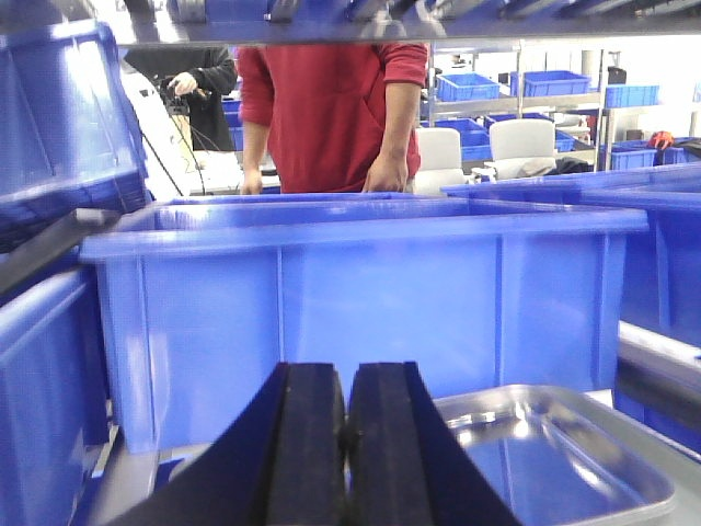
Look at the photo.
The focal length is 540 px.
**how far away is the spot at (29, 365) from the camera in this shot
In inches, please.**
13.1

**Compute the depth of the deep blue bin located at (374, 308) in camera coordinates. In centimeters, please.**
46.8

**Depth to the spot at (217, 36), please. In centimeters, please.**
85.8

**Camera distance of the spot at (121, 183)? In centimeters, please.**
61.8

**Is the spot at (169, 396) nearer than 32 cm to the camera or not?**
No.

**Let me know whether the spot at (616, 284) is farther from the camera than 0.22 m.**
Yes.

